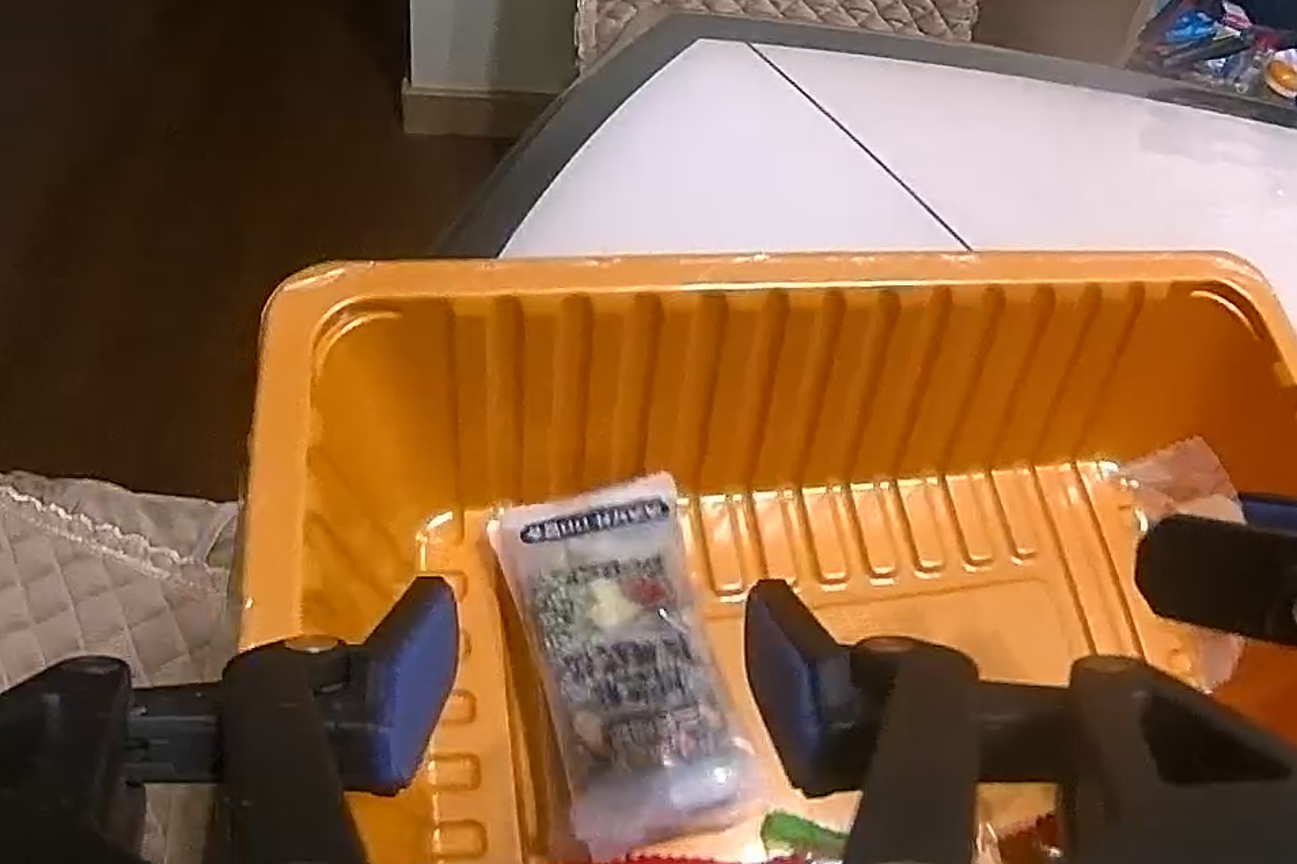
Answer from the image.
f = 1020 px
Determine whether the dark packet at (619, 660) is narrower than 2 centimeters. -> no
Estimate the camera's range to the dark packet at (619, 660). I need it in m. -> 0.22
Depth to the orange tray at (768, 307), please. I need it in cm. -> 24
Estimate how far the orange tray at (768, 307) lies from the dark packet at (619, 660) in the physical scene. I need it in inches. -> 3
